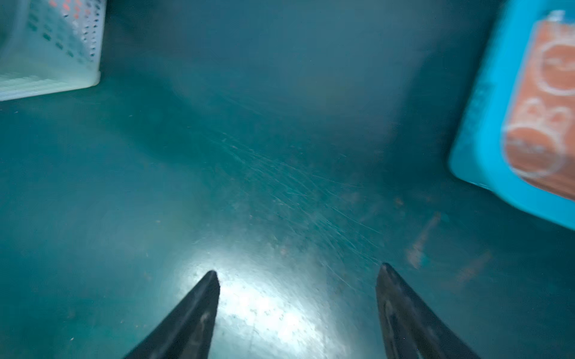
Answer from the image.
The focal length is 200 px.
**Question:** What distance lies between the white basket seen at (51, 31) and the tips of the gripper? (in millimetres) Number only.
**Answer:** 365

